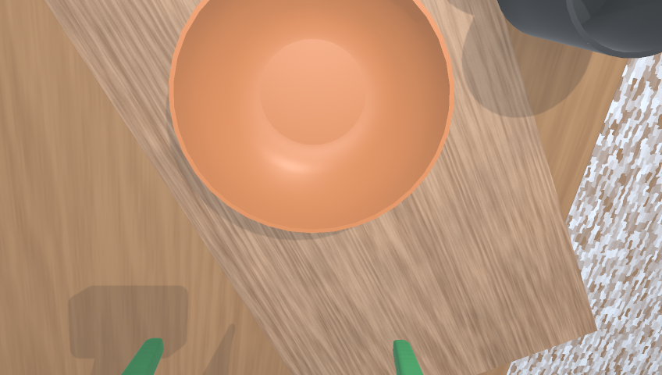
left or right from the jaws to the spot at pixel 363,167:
Right.
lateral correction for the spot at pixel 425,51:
Right: 7.6 cm.
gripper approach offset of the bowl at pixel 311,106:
26.0 cm.
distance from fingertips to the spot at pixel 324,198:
25.2 cm.
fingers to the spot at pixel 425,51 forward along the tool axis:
23.5 cm.
